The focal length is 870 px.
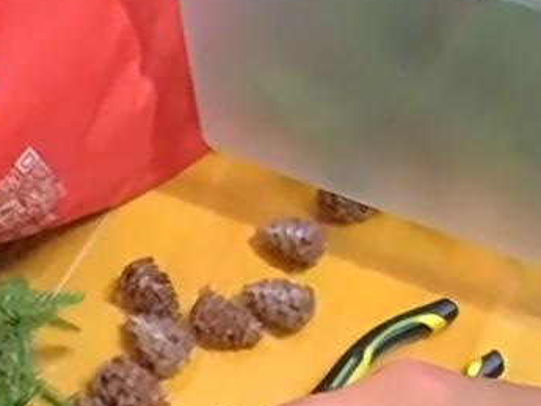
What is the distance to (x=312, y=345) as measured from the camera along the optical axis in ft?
1.452

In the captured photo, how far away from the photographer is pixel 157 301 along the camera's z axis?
42.7 centimetres

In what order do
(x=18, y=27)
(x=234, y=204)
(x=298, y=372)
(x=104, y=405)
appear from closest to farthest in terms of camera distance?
(x=18, y=27)
(x=104, y=405)
(x=298, y=372)
(x=234, y=204)

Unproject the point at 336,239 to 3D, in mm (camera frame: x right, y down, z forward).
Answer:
(34, 19, 455)

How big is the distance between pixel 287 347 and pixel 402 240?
8.0 cm

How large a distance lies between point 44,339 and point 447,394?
0.267 metres

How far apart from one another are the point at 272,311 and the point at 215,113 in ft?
0.329

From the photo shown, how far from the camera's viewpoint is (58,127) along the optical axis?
14.96 inches

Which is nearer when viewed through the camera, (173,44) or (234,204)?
(173,44)

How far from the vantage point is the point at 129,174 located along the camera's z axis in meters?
0.442

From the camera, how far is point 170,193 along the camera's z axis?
0.490 m

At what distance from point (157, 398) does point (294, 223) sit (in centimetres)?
10.9

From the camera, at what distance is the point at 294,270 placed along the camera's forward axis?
1.475ft

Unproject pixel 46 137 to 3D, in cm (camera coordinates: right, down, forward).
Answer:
(-9.4, -2.8, 37.4)

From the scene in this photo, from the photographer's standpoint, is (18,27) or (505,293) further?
(505,293)

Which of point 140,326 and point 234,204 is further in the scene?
point 234,204

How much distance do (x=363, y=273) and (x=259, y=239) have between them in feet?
0.186

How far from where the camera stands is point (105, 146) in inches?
16.47

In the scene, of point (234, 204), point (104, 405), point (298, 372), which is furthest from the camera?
point (234, 204)

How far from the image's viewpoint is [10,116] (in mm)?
338

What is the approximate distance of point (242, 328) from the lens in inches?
16.33

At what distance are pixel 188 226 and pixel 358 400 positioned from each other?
0.267 metres

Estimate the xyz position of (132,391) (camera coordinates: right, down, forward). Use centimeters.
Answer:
(-6.2, 8.5, 39.9)
